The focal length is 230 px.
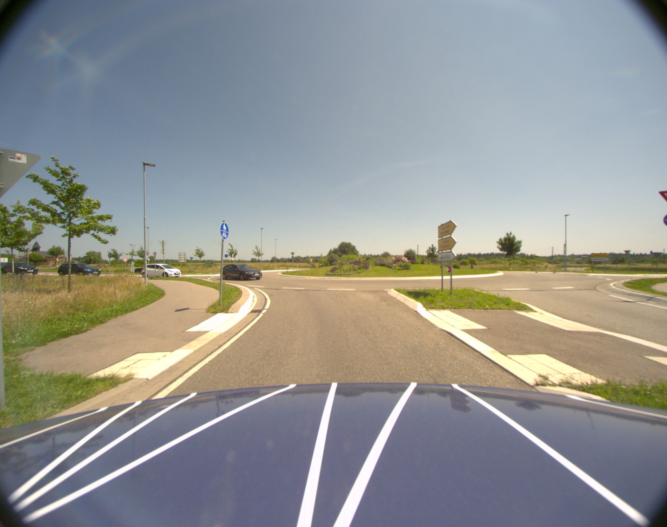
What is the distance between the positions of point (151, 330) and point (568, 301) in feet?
45.2

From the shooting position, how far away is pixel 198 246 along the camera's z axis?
229 ft

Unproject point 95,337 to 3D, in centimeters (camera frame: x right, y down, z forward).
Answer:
(-562, 168, 550)

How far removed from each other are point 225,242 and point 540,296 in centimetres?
1302

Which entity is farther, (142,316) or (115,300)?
(115,300)

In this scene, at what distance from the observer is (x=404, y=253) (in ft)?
94.0

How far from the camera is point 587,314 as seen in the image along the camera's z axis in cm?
695

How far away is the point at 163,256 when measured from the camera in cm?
2345

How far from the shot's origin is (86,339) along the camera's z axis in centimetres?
537

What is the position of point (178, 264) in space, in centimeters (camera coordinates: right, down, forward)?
(-4480, -59, 6726)

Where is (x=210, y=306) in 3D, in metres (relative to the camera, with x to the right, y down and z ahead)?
(-4.66, 1.52, 8.80)

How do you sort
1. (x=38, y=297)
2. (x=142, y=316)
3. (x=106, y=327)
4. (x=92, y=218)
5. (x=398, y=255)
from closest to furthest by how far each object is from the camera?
(x=106, y=327), (x=142, y=316), (x=38, y=297), (x=92, y=218), (x=398, y=255)

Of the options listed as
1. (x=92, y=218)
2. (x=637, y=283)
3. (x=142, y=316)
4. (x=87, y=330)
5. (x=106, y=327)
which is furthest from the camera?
(x=637, y=283)

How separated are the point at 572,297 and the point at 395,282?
8.90 metres

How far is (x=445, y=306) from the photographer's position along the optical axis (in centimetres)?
734

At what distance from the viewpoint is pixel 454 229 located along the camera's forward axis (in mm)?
7971

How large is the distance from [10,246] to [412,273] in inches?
1230

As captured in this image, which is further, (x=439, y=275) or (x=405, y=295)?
(x=439, y=275)

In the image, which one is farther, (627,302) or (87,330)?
(627,302)

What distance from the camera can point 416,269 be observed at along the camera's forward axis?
2302 centimetres

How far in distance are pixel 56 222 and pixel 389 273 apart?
2041 cm

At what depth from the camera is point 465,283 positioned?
15.8 meters

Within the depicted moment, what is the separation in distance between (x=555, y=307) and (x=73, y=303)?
15.4 m
